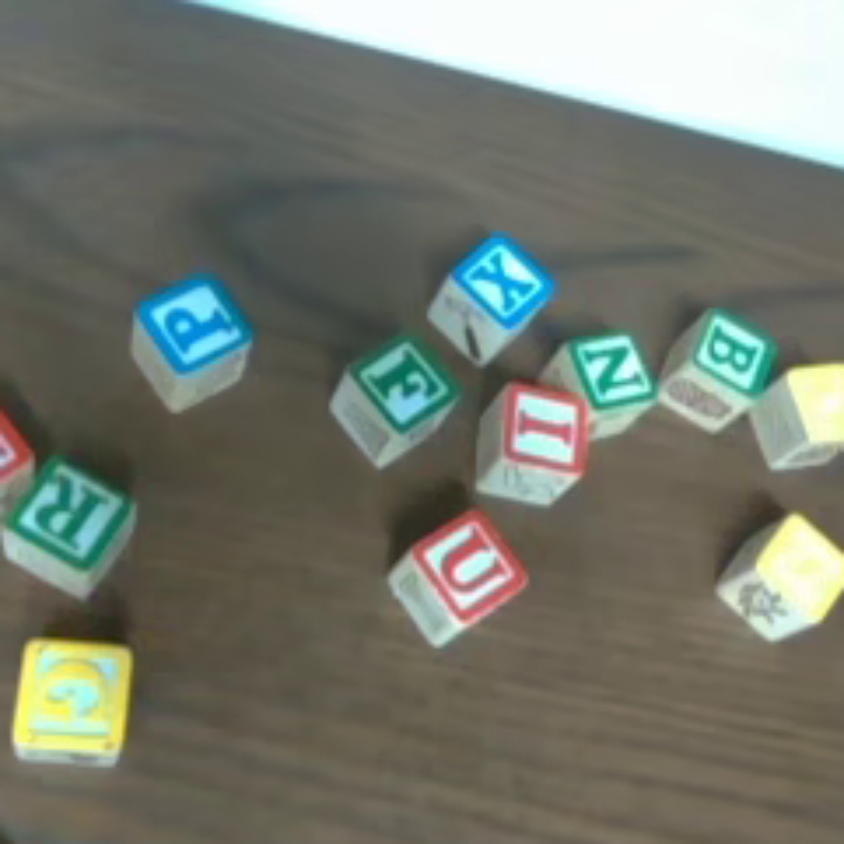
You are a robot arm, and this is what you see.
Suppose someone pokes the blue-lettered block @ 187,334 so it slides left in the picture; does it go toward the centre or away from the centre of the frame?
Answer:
away from the centre
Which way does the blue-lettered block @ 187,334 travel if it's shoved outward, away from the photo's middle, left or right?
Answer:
left
